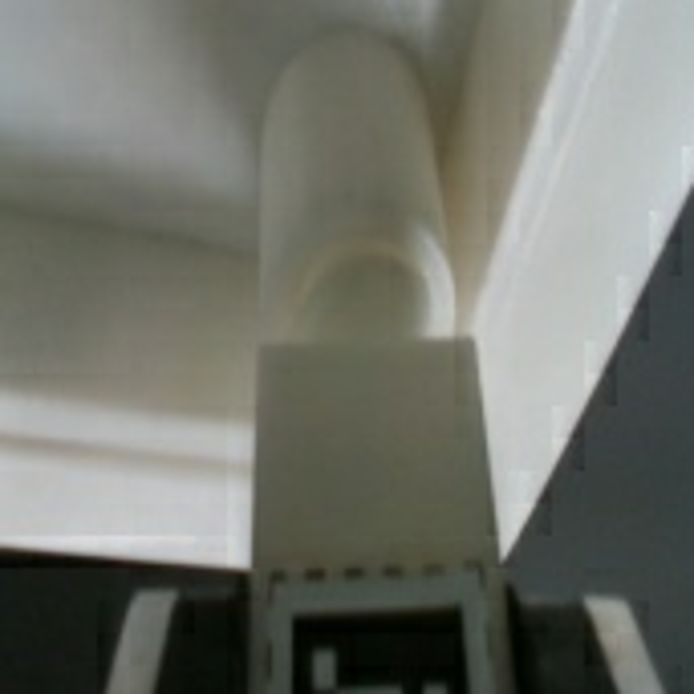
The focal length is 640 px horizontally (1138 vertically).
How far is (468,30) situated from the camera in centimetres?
11.4

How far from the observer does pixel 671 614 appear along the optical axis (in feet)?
0.76

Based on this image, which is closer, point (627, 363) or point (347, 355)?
point (347, 355)

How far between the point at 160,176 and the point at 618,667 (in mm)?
92

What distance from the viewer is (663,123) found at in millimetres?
92

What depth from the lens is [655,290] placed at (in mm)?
154

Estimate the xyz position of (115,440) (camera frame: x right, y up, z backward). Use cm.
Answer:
(-4.3, -1.0, -11.7)

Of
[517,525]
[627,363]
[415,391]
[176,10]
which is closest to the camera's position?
[415,391]

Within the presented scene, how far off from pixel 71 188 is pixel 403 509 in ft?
0.27

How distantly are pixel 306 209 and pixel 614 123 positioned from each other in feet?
0.15

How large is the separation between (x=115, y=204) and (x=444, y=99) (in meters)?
0.07

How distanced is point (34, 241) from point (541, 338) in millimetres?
96

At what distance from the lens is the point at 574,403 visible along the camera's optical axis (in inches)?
4.72

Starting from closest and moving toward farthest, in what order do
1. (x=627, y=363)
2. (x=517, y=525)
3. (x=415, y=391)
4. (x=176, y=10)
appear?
(x=415, y=391) < (x=176, y=10) < (x=517, y=525) < (x=627, y=363)

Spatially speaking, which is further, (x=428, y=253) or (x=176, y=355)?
(x=176, y=355)

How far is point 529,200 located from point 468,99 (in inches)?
0.94

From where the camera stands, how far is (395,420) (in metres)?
0.08

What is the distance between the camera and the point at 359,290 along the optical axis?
0.10 meters

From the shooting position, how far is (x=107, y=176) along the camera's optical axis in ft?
0.40

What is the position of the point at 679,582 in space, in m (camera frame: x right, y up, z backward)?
(0.112, -0.044, -0.221)

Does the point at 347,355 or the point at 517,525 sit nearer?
the point at 347,355

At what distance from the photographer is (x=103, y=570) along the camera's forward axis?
0.19m

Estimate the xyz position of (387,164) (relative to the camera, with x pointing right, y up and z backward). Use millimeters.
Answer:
(6, 16, -100)
